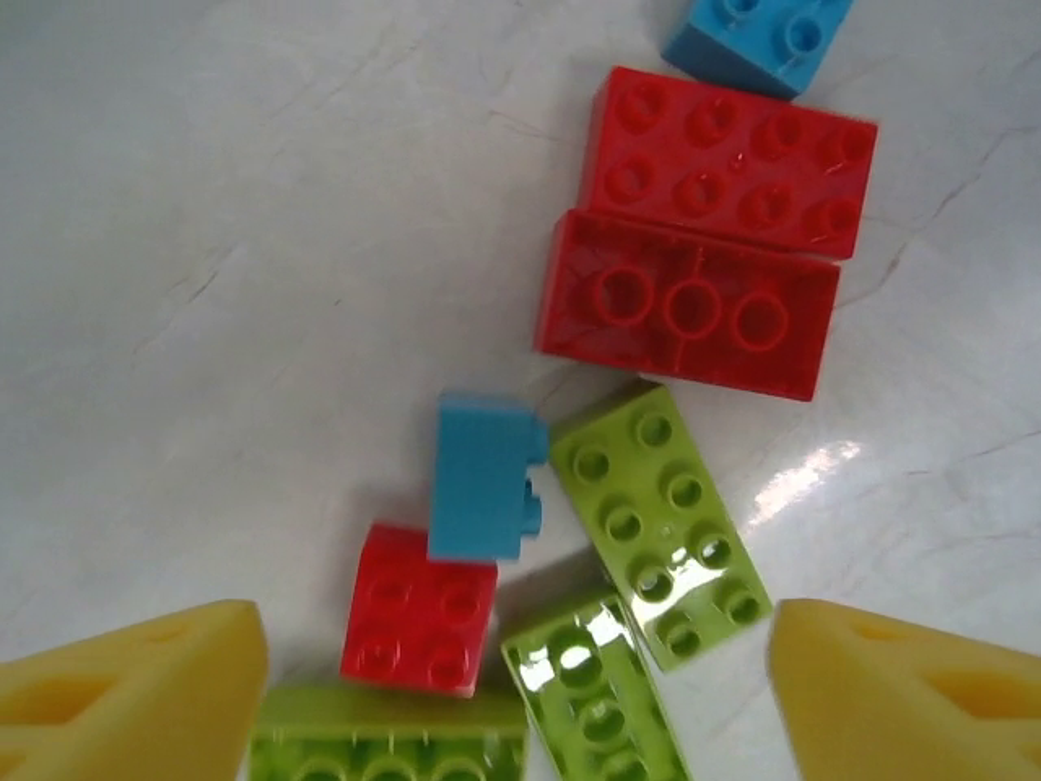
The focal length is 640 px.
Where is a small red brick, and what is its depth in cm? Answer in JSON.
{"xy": [418, 607], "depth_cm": 14.5}
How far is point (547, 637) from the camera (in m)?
0.16
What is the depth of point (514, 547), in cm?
13.3
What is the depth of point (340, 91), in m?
0.15
